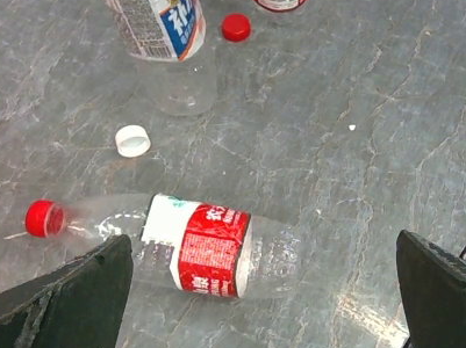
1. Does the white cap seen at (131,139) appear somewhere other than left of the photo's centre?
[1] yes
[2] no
[2]
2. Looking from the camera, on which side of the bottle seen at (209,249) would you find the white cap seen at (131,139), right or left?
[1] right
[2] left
[2]
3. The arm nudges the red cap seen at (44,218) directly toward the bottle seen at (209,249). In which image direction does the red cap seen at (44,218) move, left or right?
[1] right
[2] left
[1]
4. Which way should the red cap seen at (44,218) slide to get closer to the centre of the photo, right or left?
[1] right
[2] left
[1]
